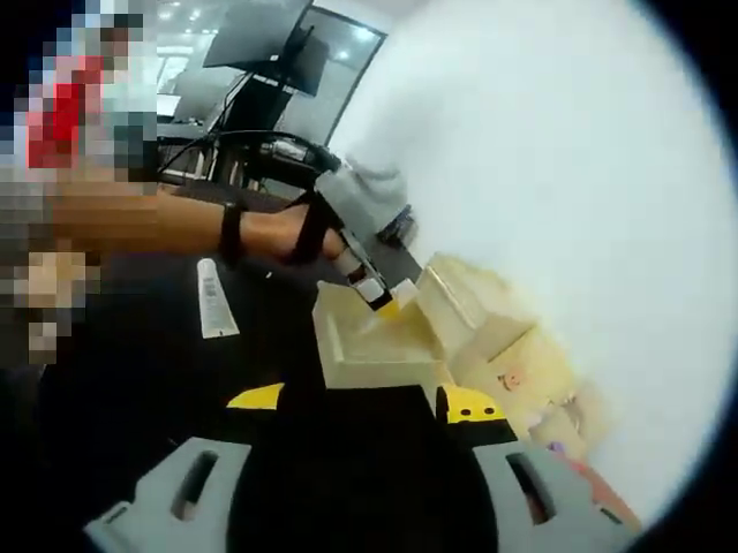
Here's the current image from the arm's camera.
The 3D distance between the white tube at [215, 302] and point [275, 315] comes to 82 millimeters.
Of point [376, 236] and the white tube at [215, 302], nearest the camera position is the white tube at [215, 302].
From the lens, point [406, 361] is about 261 millimeters away.
From the lens, point [467, 212] is about 559 millimeters away.
The distance from the camera to point [522, 383] is 267 millimeters.
Looking through the camera, point [262, 369] is about 230 millimeters away.
